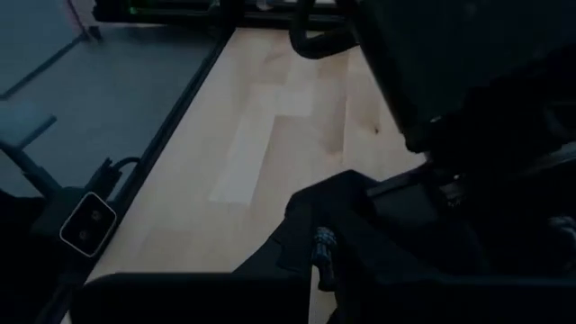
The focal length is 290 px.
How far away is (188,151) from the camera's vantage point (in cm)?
33.4

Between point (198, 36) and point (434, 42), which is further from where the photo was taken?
point (198, 36)

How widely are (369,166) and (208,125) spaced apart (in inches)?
7.82

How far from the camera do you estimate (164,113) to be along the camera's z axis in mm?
377

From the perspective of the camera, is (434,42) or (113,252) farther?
(113,252)

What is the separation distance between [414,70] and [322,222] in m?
0.062

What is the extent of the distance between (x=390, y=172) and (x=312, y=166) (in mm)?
82

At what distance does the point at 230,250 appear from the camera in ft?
0.841

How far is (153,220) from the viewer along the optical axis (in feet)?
0.908

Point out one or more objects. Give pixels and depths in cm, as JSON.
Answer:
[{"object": "pale desk boards", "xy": [271, 135], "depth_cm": 34.8}]

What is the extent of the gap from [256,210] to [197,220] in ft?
0.186

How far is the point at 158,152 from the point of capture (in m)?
0.332

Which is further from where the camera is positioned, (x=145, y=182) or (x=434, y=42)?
(x=145, y=182)

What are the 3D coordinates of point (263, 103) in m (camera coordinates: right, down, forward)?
(-0.037, -0.080, 0.387)

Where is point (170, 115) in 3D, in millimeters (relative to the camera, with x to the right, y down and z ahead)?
(-154, -62, 372)

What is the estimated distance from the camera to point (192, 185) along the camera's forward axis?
0.992 ft

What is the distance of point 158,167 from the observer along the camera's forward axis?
1.047 ft

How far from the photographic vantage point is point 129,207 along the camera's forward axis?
28.7 centimetres
